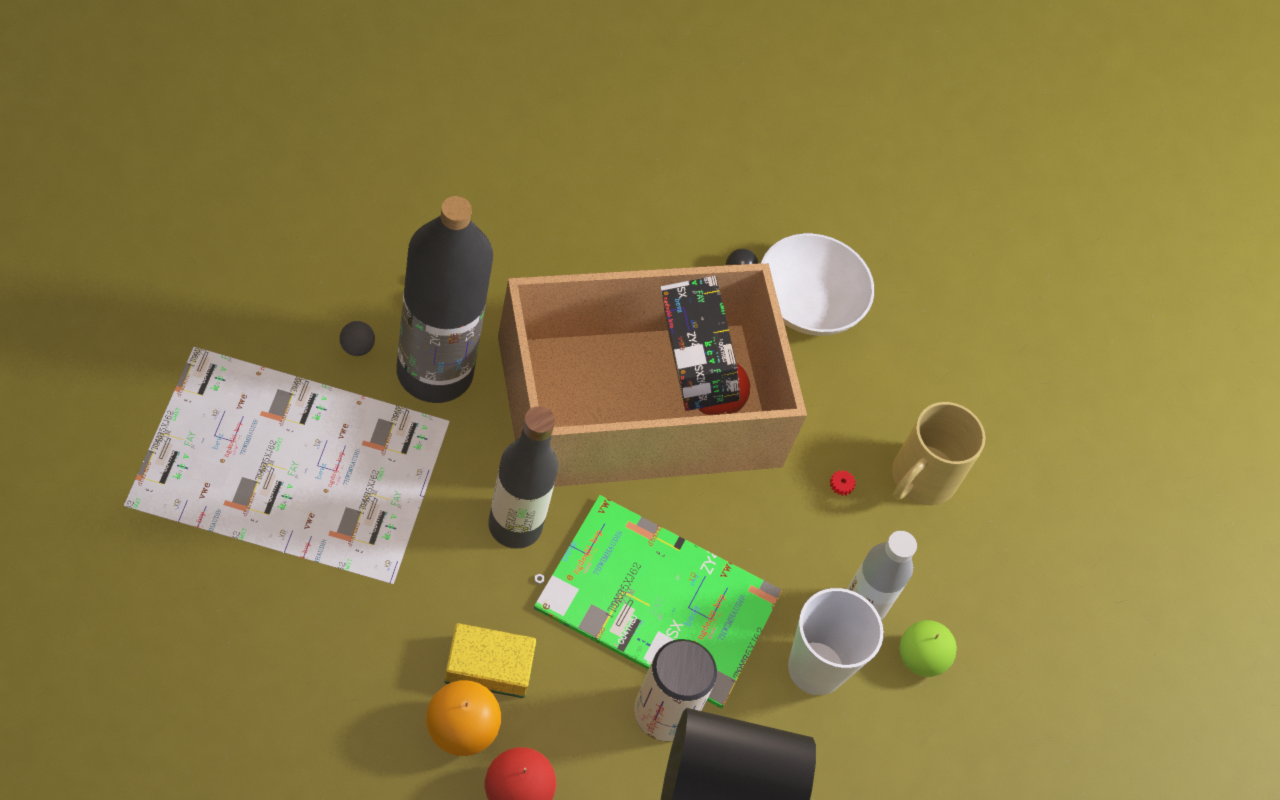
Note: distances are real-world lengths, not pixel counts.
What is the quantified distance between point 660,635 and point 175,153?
2.691ft

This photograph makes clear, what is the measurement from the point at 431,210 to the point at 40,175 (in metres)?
0.45

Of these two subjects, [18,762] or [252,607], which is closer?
[18,762]

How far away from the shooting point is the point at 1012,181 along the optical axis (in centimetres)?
244.2

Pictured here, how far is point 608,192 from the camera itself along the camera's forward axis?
7.640 ft

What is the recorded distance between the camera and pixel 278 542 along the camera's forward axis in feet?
6.64

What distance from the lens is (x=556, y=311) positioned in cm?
215.6

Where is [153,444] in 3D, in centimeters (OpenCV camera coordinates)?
(-52.6, 4.8, 205.7)

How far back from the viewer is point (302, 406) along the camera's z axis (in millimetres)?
2110

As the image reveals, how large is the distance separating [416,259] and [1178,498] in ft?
3.10

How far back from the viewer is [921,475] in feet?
6.99

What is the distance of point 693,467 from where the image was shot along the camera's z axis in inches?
83.86

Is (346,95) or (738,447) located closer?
(738,447)

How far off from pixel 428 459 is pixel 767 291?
424mm

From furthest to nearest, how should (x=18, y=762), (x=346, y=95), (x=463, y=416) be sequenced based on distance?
(x=346, y=95), (x=463, y=416), (x=18, y=762)

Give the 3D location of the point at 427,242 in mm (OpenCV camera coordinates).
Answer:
(-215, -160, 1929)

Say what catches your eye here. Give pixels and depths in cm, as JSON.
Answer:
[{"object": "gear", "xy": [839, 482], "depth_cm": 216.1}, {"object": "ball", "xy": [357, 338], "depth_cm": 212.3}]

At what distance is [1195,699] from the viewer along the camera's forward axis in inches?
82.87
